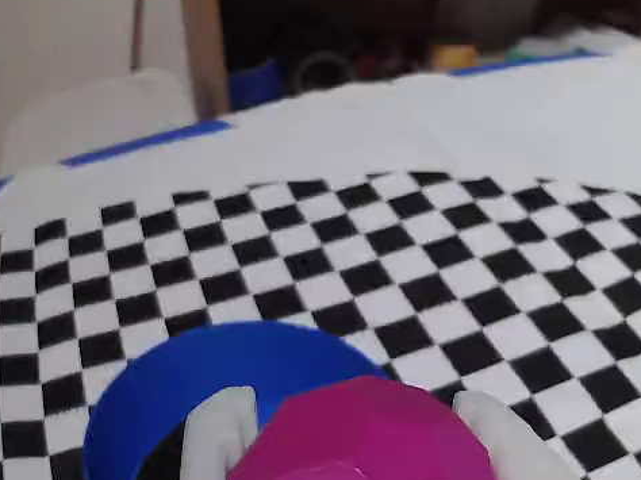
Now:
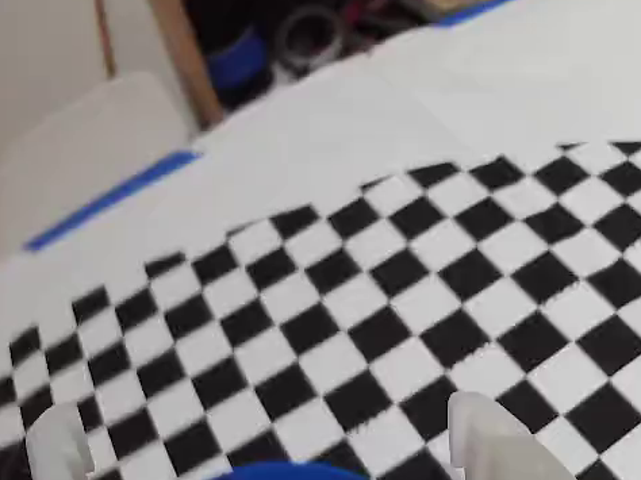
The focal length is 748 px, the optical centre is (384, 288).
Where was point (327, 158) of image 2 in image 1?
[346, 149]
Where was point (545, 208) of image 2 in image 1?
[517, 219]
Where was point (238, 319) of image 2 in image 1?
[248, 247]
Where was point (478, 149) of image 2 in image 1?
[469, 168]
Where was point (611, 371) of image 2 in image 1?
[551, 339]
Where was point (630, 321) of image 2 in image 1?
[573, 309]
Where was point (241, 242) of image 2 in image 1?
[259, 194]
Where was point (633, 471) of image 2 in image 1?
[558, 412]
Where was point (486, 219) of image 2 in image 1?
[468, 217]
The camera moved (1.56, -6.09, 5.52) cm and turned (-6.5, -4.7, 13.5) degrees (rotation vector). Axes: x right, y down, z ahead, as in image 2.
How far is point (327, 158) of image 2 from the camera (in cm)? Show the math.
Same point in image 1: (346, 149)
Lens distortion: small
Without the rotation = (346, 149) rotated by (6.5, 4.7, -13.5) degrees = (364, 66)
Disparity in y = 66 - 158 = -92 px
Pixels from centre = 66 - 288 = -222 px
Depth = (focal length * move down - pixels from centre * move ahead) / disparity = (748 * (-6.09) - (-222) * 5.52) / (-92) = (-4555.32 - (-1225.44)) / (-92) = -3329.88 / (-92) = 36.2 cm
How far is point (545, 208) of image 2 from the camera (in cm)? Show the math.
Same point in image 1: (517, 219)
Lens distortion: small
Without the rotation = (517, 219) rotated by (6.5, 4.7, -13.5) degrees = (553, 93)
Disparity in y = 93 - 208 = -115 px
Pixels from centre = 93 - 288 = -195 px
Depth = (focal length * move down - pixels from centre * move ahead) / disparity = (748 * (-6.09) - (-195) * 5.52) / (-115) = (-4555.32 - (-1076.4)) / (-115) = -3478.92 / (-115) = 30.3 cm
